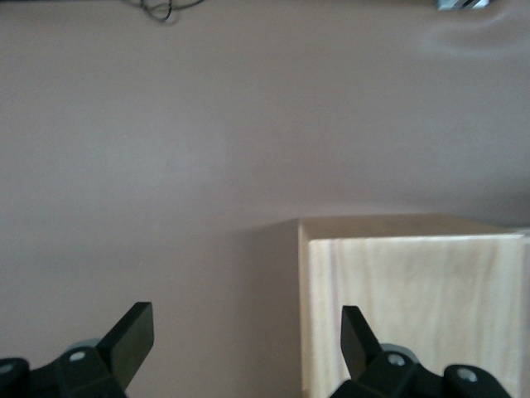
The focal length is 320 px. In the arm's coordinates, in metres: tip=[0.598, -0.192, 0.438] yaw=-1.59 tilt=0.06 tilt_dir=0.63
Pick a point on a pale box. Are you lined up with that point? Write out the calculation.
Pale box: pixel (414, 308)
Where the gripper would land: (271, 226)
Gap right in the picture ≈ 0.183 m
Gap up in the picture ≈ -0.082 m
Picture right, in the arm's axes = (cos(yaw), sin(yaw)) = (cos(-1.59), sin(-1.59)) = (-0.019, -1.000)
Picture up, in the arm's axes = (-sin(yaw), cos(yaw)) = (1.000, -0.019)
Move = gap right · picture right + gap up · picture up = 0.183 · (-0.019, -1.000) + (-0.082) · (1.000, -0.019) = (-0.085, -0.181) m
Goal = tip + move = (0.598, -0.192) + (-0.085, -0.181) = (0.513, -0.373) m
Distance to move = √((-0.085)² + (-0.181)²) = 0.200 m
Lined up (within 0.02 m)? 0.200 ≥ 0.02, so no
